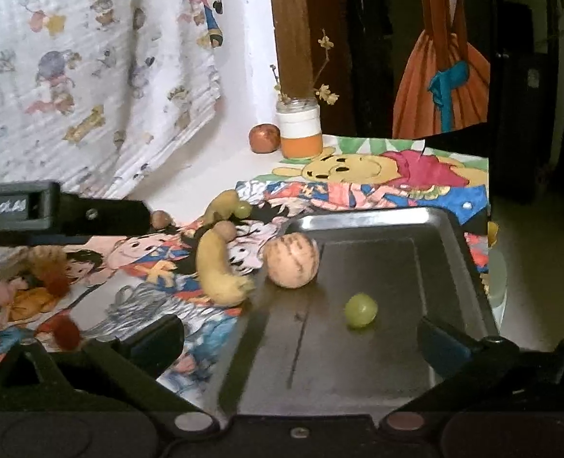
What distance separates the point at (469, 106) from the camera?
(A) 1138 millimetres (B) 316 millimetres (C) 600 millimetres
A
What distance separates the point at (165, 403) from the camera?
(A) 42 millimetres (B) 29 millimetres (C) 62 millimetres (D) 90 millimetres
C
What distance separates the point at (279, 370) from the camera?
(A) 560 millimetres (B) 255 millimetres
B
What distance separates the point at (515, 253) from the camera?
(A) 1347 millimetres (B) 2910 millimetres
A
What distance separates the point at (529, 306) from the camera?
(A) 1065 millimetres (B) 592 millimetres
A
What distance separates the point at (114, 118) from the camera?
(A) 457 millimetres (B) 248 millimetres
A
